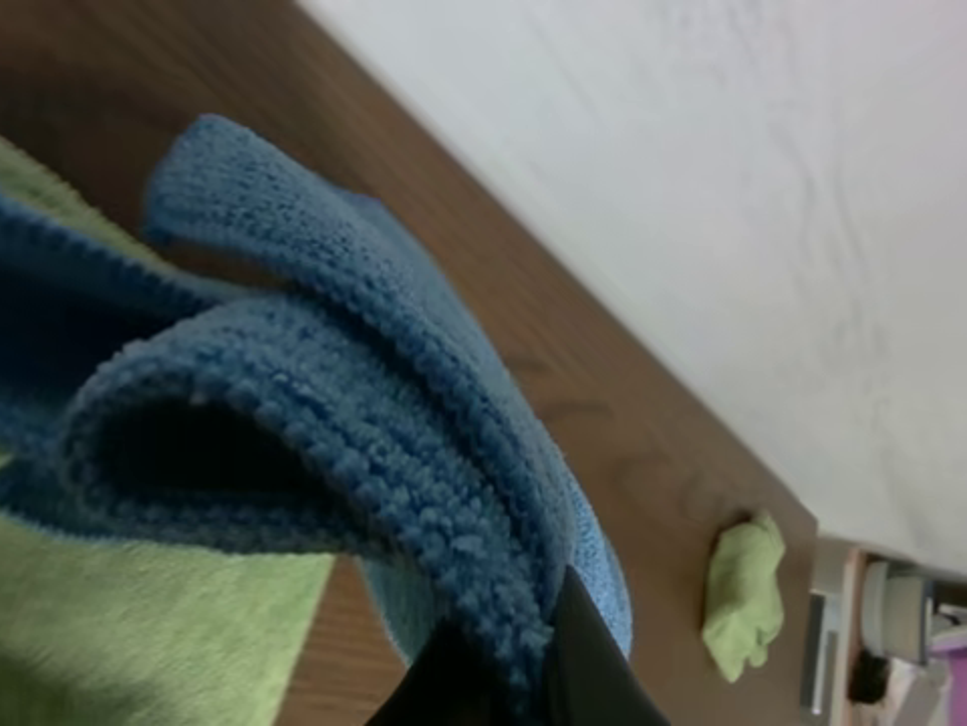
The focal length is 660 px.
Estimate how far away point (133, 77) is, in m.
0.22
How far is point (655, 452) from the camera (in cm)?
54.5
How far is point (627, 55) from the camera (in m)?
0.30
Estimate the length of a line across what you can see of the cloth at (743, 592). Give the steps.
Actual size ≈ 15.8 cm
Edges: (741, 676), (745, 523)
Size in pixels = √((745 - 741)² + (676 - 523)²) = 153 px
